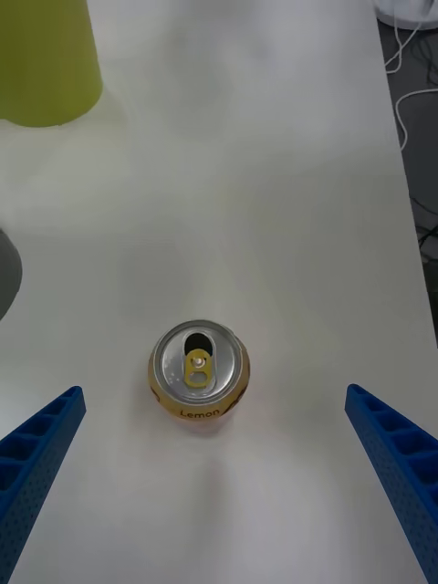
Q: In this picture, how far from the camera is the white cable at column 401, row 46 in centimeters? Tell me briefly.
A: About 188.7 cm from the camera.
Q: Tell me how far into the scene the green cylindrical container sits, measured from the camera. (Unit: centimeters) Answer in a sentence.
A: I'd estimate 44.6 cm.
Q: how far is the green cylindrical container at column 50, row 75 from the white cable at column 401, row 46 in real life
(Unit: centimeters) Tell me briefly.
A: Approximately 213.9 cm.
